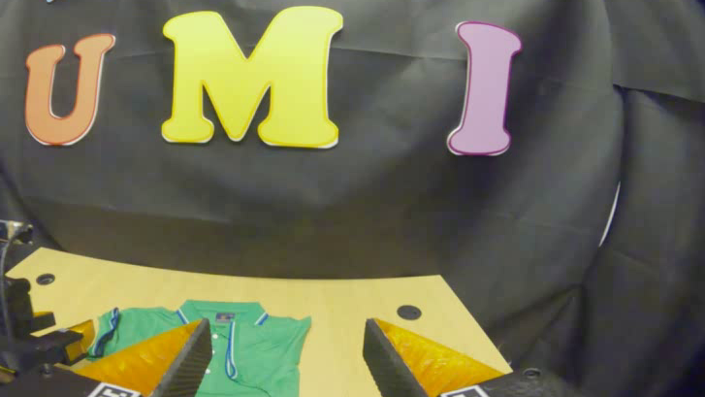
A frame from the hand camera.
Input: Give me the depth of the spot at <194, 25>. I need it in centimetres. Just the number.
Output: 45.4
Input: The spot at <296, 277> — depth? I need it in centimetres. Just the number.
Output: 69.5
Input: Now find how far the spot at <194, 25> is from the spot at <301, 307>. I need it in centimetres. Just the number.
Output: 68.5
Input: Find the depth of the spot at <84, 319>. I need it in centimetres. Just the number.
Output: 38.1
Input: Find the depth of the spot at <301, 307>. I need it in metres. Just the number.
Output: 0.598
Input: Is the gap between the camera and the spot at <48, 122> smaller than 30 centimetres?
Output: nope
